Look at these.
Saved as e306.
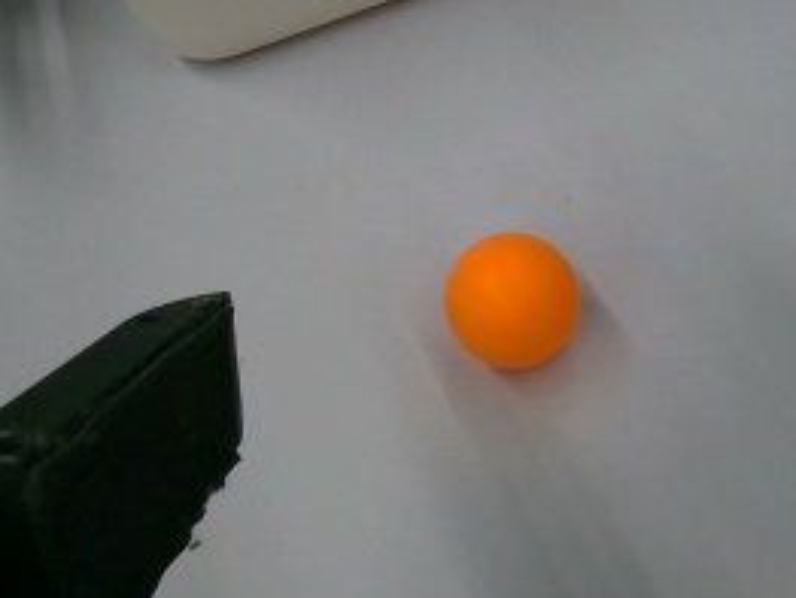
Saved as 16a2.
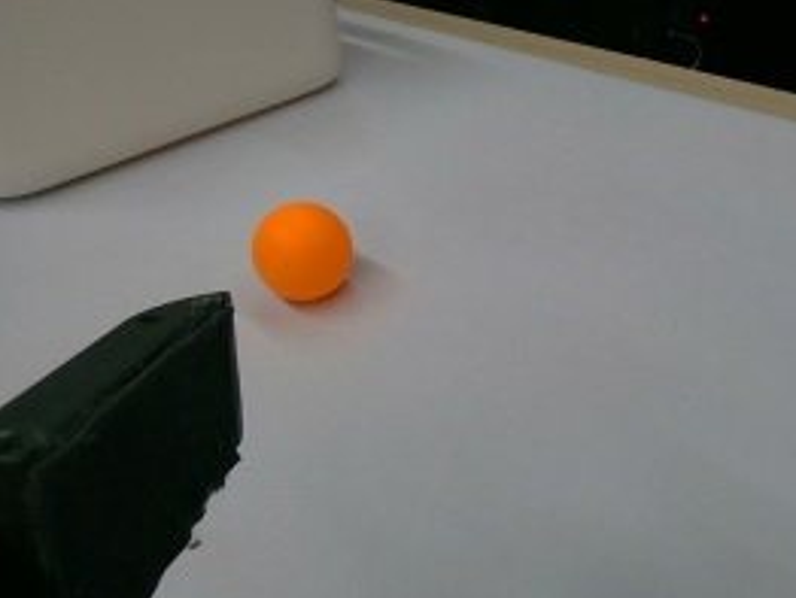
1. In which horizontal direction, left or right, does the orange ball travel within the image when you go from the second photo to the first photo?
Right
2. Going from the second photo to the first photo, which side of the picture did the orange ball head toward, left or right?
Right
